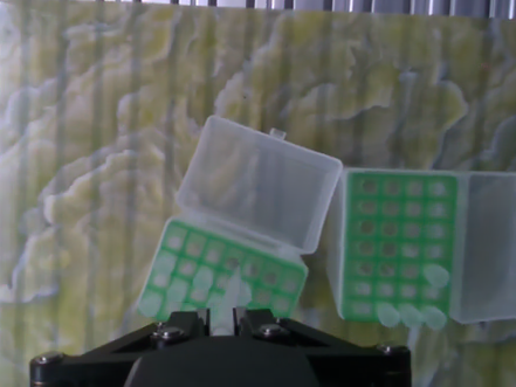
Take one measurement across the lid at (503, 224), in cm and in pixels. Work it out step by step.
Real size ≈ 13.4 cm
Opposite edges: (502, 318), (505, 173)
Apparent size = √((505 - 502)² + (318 - 173)²) = 145 px
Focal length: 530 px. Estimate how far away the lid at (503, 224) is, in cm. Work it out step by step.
Depth = focal length × real size / apparent size = 530 × 13.4 / 145 = 49.0 cm
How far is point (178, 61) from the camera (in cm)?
56.1
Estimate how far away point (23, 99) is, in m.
0.575
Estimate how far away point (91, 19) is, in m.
0.563
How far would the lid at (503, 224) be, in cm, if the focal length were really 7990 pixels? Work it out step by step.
Depth = focal length × real size / apparent size = 7990 × 13.4 / 145 = 738.4 cm
